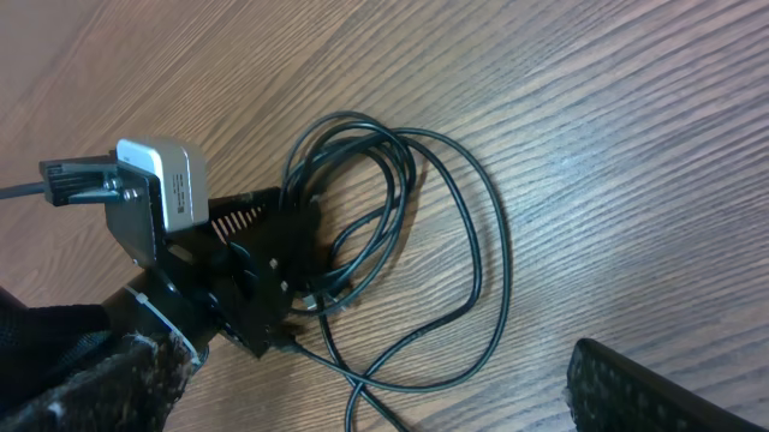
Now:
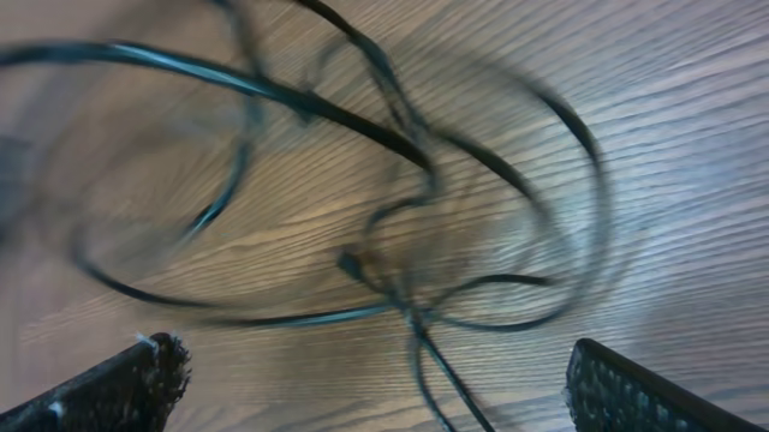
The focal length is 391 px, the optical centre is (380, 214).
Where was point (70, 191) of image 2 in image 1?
out of view
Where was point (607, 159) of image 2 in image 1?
[489, 162]
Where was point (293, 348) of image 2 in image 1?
[231, 398]
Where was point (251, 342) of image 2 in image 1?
[187, 400]
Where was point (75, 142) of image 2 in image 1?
out of view
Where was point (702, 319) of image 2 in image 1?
[589, 295]
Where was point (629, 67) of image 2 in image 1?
[493, 78]
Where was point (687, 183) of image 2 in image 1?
[557, 174]
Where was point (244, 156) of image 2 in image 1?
hidden
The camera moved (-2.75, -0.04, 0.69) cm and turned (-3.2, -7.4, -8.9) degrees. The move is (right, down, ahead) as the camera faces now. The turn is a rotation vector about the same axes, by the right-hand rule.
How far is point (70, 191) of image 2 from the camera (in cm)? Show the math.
In image 1: out of view, so can't triangulate
Depth ≈ 68.4 cm
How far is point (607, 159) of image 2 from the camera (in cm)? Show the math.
In image 1: (489, 162)
Lens distortion: small
Without the rotation = (489, 162) rotated by (3.2, 7.4, 8.9) degrees = (556, 159)
Disparity in x = 556 - 607 = -51 px
Pixels from centre = 556 - 380 = 176 px
Depth = (focal length × move right - pixels from centre × move ahead) / disparity = (391 × (-2.75) - 176 × 0.69) / (-51) = (-1075.25 - 121.44) / (-51) = -1196.69 / (-51) = 23.5 cm
